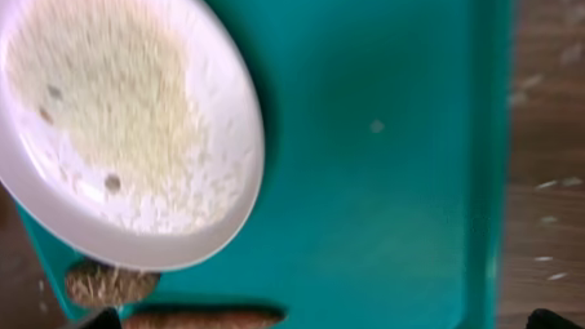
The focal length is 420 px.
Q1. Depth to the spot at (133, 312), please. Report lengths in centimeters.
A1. Approx. 31.2 cm.

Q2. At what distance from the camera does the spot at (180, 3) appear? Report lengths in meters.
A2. Approx. 0.214 m.

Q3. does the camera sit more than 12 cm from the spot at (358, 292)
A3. Yes.

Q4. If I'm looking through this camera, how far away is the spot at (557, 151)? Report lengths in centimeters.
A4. Approx. 20.1 cm.

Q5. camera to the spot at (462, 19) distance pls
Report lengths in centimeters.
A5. Approx. 19.1 cm.

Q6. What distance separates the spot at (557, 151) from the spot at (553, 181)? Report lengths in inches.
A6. Approx. 0.6 in.

